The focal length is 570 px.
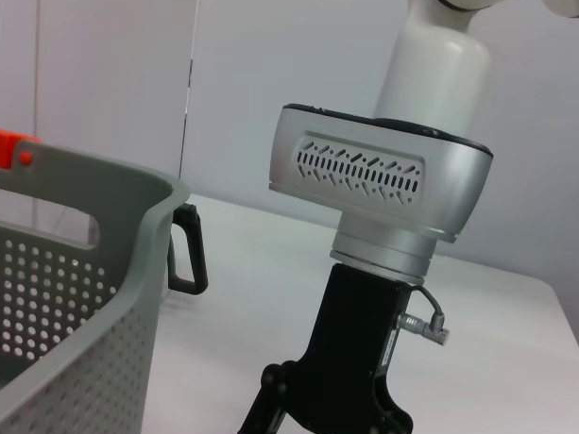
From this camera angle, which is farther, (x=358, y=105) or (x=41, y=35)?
(x=358, y=105)

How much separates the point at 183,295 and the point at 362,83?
42.4 cm

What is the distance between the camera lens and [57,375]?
0.213 metres

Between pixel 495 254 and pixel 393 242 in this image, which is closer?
pixel 393 242

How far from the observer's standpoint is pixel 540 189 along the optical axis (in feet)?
2.771

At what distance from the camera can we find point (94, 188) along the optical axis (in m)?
0.365

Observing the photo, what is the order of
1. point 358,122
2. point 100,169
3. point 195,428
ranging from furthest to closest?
1. point 195,428
2. point 100,169
3. point 358,122

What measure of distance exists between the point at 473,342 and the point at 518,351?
50 millimetres

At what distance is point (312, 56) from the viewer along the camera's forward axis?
33.25 inches

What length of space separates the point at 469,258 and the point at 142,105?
0.533 meters

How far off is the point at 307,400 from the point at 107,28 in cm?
48.9

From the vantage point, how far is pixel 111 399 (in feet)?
0.964

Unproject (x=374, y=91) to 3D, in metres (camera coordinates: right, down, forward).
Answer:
(0.124, -0.184, 0.846)

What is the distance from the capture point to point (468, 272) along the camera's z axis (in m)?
0.839

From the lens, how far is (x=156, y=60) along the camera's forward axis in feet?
2.513

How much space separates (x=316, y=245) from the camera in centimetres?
82.0

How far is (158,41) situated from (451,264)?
0.518 meters

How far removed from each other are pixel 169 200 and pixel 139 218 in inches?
2.51

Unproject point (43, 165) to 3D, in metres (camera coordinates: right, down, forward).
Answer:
(-0.157, -0.033, 0.371)

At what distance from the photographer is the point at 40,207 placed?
22.85 inches

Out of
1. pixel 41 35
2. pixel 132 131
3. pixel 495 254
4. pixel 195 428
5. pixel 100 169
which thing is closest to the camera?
pixel 100 169

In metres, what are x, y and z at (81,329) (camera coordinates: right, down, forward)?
(-0.087, 0.047, 0.241)

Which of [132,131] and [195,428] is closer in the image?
[195,428]
